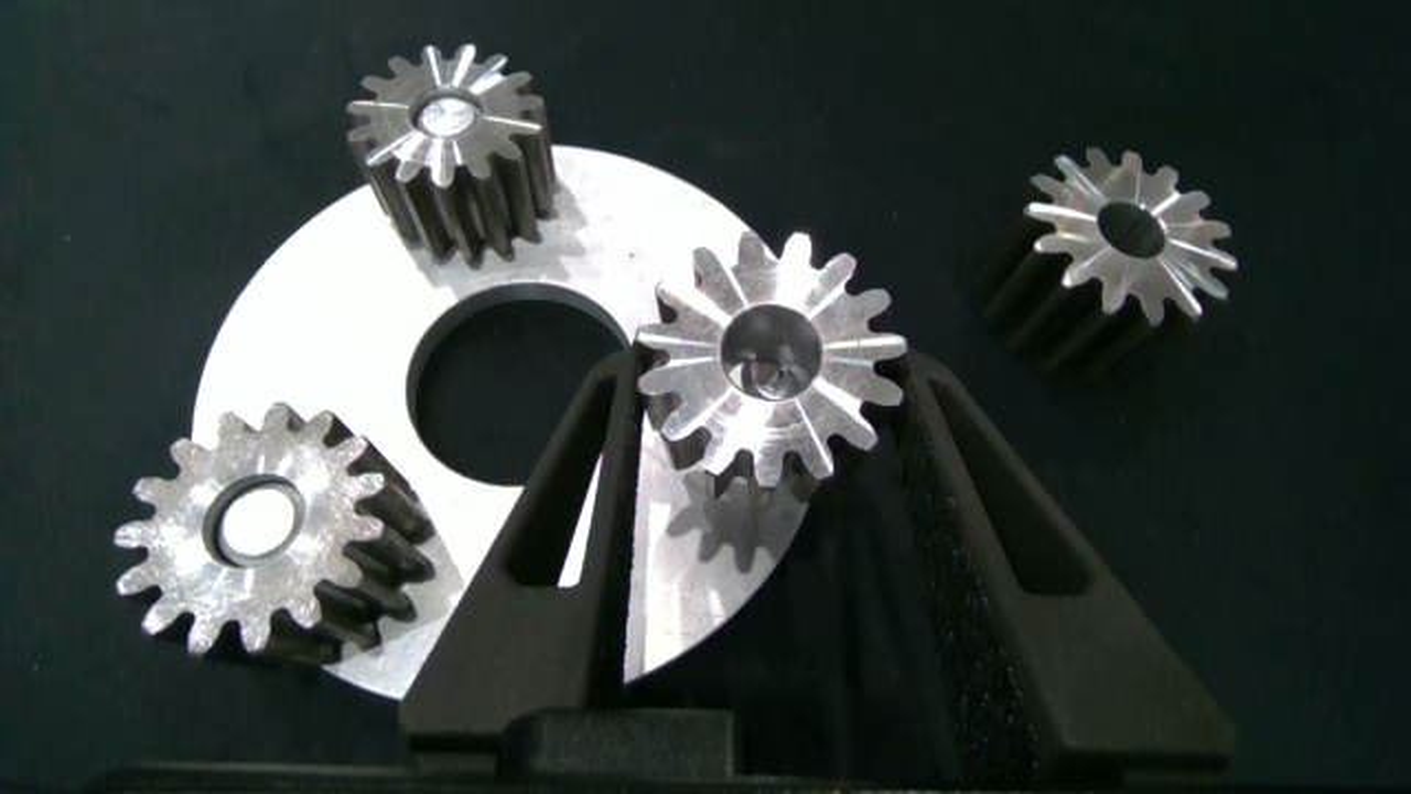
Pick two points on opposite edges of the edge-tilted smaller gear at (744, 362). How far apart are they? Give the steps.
Physical span: about 3.4 cm
Edge pixels: (656, 355), (876, 373)
Span in pixels = sqrt((876 - 656)^2 + (373 - 355)^2) = 221 px
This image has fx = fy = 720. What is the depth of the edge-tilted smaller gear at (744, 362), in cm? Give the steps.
Depth = focal length * physical span / span in pixels = 720 * 3.4 / 221 = 11.1 cm
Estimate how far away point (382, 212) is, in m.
0.17
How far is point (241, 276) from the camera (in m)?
0.17
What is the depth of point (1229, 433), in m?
0.18
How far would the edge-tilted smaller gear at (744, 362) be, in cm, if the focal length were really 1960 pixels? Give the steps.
Depth = focal length * physical span / span in pixels = 1960 * 3.4 / 221 = 30.2 cm
